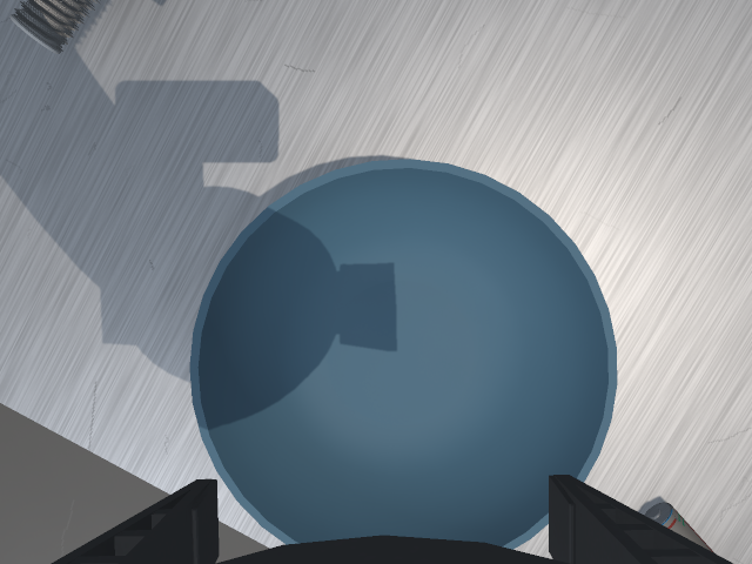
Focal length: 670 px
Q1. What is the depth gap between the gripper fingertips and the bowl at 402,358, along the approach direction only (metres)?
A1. Roughly 0.14 metres ahead of the tips.

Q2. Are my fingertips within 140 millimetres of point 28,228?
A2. no

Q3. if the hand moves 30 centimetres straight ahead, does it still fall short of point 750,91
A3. no

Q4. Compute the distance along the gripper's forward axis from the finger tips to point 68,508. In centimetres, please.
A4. Approx. 15 centimetres.

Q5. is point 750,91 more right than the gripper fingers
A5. yes

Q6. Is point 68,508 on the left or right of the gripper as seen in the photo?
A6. Left, judging by the image.

